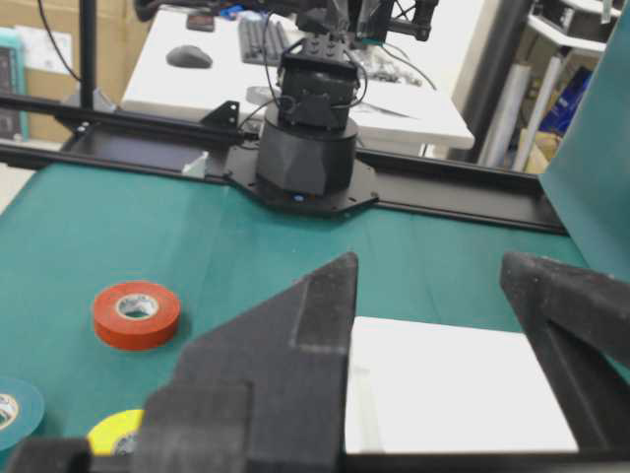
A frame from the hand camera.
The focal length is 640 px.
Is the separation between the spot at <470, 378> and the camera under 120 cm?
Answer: Yes
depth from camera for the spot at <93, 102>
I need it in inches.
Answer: 37.8 in
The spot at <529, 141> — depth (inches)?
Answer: 103.3 in
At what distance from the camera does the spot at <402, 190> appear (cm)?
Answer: 93.1 cm
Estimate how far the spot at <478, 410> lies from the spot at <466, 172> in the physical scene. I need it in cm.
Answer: 53.5 cm
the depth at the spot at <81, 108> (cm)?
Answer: 95.3 cm
